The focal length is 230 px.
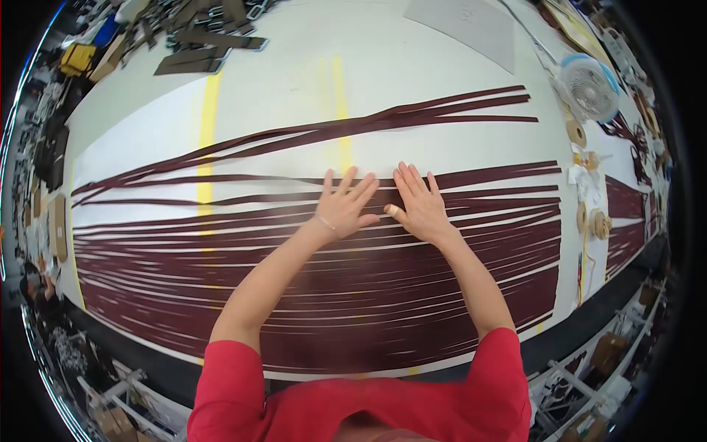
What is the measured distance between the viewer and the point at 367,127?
42.9cm

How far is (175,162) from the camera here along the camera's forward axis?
43.2 centimetres

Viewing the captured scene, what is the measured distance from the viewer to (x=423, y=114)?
425 mm

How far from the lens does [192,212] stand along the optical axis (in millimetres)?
445

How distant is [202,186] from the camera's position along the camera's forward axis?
447 millimetres

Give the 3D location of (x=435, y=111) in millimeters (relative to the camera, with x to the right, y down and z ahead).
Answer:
(213, -237, 425)

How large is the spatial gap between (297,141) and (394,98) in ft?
0.737

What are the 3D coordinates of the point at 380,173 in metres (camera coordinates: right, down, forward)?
(0.083, -0.090, 0.430)

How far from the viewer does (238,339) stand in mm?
255

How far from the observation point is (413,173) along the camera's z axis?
0.391 meters

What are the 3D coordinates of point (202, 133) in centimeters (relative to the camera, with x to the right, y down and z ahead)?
(-32.4, -20.6, 44.3)

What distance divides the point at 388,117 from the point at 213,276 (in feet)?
1.662

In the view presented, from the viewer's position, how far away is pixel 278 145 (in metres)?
0.440

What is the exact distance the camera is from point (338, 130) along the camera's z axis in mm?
433
